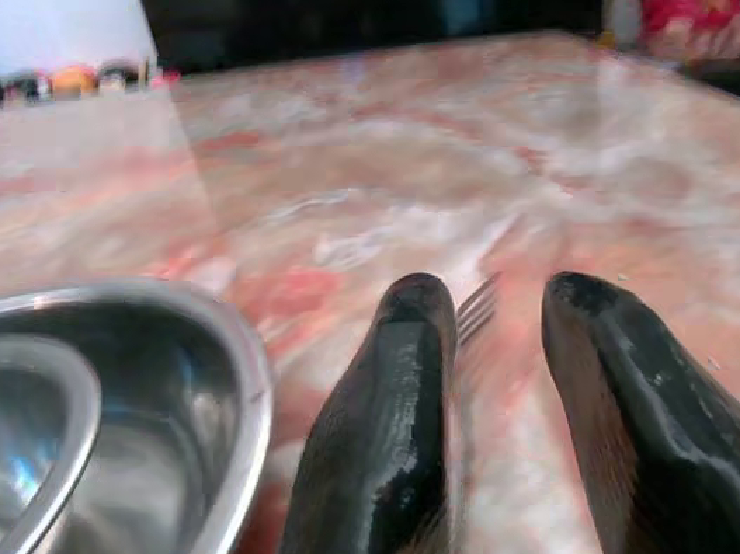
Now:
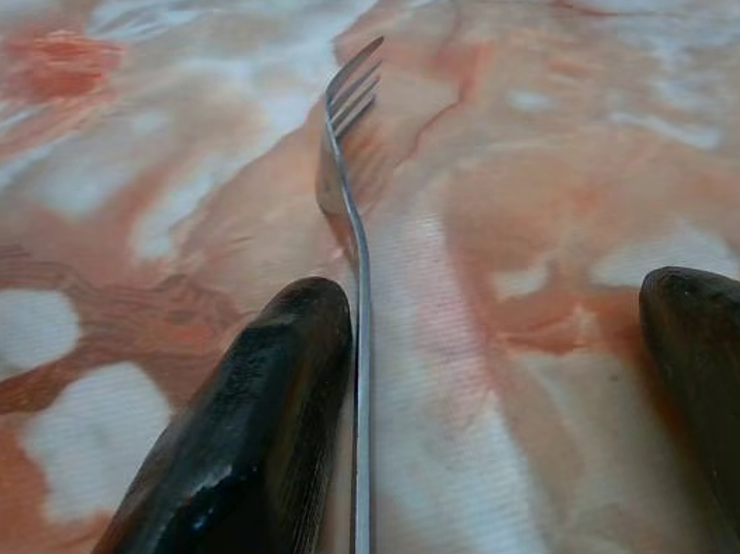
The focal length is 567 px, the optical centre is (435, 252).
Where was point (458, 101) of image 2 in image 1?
hidden
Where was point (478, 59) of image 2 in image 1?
[585, 270]
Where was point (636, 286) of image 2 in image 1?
hidden
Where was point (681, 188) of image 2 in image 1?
out of view
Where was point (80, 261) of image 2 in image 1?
hidden
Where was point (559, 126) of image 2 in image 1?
hidden
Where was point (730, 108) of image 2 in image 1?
out of view
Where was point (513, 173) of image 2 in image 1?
hidden
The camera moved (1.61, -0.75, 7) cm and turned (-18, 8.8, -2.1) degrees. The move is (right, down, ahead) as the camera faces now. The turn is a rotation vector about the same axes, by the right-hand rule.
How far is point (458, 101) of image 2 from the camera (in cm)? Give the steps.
Match in image 1: hidden, so can't triangulate
Depth by eye ≈ 17.4 cm
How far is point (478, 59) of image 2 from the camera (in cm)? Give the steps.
Match in image 1: (585, 270)
Lens distortion: small
With the camera's turn undone = (585, 270) rotated by (18, -8.8, 2.1) degrees = (501, 93)
Disparity in y = 93 − 59 = 34 px
Pixels from centre = 93 − 252 = -159 px
Depth = (focal length × move down − pixels from centre × move ahead) / disparity = (567 × (-0.75) − (-159) × 7) / 34 = (-425.25 − (-1113)) / 34 = 687.75 / 34 = 20.2 cm
